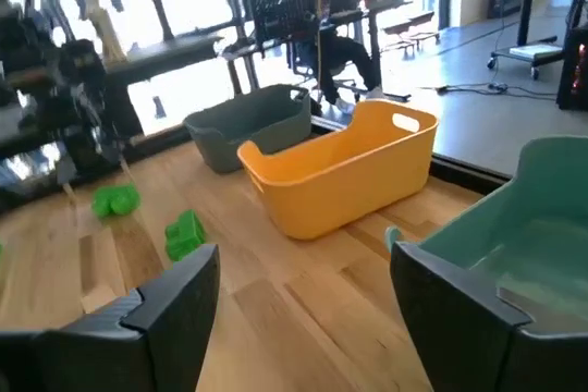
[INFO] finger-to-teal bin @ (514,267) gap: 25.1 cm
